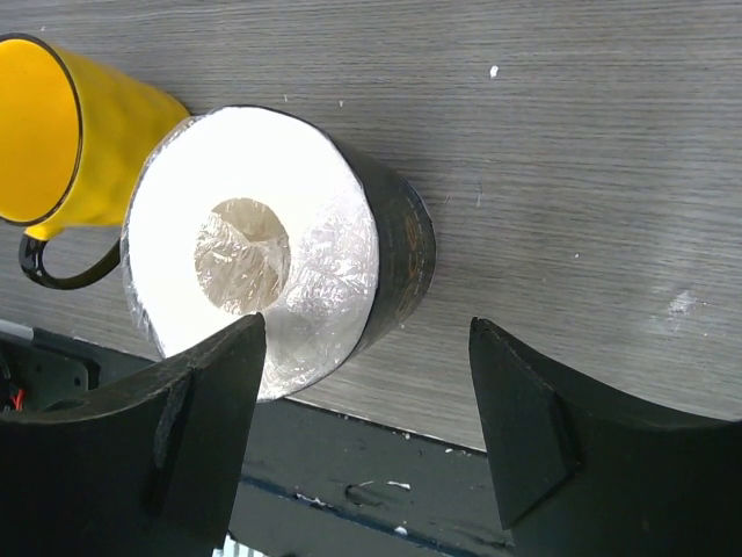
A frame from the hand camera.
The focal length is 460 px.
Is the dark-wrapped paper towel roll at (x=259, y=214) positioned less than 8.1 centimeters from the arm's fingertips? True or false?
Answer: true
